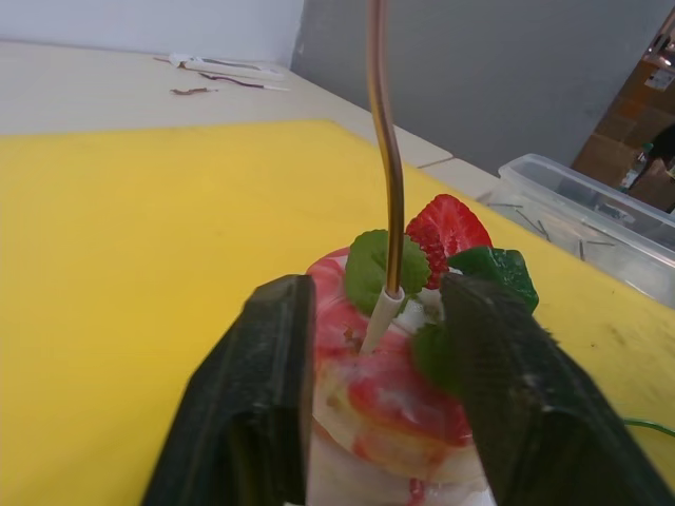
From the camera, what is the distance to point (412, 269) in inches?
4.09

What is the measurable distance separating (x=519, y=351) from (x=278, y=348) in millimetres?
37

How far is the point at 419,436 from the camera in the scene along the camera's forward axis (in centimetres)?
10.1

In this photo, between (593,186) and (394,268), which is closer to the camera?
(394,268)

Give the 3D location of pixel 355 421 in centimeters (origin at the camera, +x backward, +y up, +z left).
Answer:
(-10.6, -4.3, -0.4)

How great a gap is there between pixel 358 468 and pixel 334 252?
2.49 inches

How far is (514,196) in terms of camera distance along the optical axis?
1.379 ft

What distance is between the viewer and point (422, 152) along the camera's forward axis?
58.6 cm

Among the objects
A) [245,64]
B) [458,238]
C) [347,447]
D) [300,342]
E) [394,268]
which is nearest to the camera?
[300,342]

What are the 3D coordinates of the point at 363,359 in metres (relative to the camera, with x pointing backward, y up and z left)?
(-0.107, -0.027, -0.005)

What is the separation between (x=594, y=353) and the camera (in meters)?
0.265

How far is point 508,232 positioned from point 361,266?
1.060 ft

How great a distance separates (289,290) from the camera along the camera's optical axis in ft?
0.264

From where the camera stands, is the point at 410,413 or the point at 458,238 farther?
the point at 458,238

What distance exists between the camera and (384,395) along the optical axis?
0.103 metres

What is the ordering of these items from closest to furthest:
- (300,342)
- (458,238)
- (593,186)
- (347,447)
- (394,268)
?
(300,342) < (394,268) < (347,447) < (458,238) < (593,186)

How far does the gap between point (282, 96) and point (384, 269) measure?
1.827 feet

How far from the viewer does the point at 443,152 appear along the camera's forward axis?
631 mm

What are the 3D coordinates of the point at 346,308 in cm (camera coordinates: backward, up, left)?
(-11.0, -1.5, -0.1)

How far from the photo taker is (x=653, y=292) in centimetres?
37.0

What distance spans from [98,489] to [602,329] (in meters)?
0.309

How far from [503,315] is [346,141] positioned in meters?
0.424
